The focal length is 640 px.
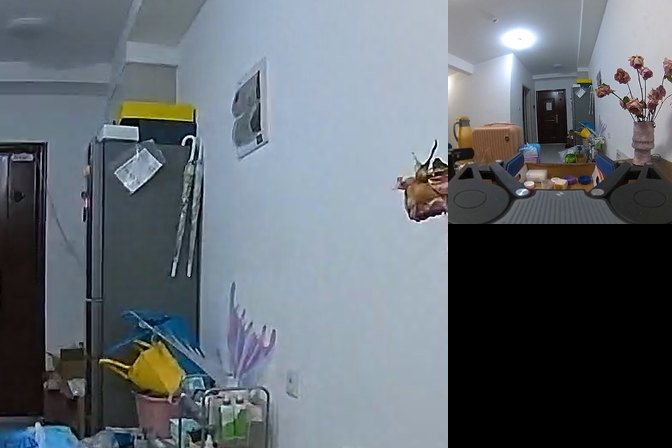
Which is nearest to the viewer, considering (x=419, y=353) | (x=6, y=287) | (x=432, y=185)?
(x=432, y=185)

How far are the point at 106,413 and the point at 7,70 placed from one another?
273.6 centimetres

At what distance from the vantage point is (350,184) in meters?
1.75

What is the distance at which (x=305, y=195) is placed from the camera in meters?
2.06

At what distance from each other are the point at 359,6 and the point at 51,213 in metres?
3.44

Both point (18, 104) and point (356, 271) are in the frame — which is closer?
point (356, 271)

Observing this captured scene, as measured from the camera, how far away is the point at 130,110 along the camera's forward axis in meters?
3.40

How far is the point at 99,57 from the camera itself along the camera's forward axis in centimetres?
446.9

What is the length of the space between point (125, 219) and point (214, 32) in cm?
104.6

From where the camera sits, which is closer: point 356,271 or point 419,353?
point 419,353

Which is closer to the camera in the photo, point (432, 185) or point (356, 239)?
point (432, 185)

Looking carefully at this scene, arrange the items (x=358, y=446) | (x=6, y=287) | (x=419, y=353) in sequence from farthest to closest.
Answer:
(x=6, y=287) > (x=358, y=446) > (x=419, y=353)

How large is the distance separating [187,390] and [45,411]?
2.18 m

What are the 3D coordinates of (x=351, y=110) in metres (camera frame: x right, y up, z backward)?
(0.356, 0.326, -1.759)

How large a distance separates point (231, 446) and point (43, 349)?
277.8 cm

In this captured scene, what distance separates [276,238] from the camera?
226.8 cm

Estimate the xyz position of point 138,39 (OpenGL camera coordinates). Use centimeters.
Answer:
(-50.7, 117.6, -391.3)

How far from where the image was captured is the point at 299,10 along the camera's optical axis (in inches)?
83.02

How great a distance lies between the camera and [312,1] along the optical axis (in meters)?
2.00

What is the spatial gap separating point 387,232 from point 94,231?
1.89 metres

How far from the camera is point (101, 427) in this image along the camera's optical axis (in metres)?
3.10

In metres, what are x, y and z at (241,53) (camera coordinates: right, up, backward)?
(0.083, 0.746, -2.726)

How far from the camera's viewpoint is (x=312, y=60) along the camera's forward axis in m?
2.00
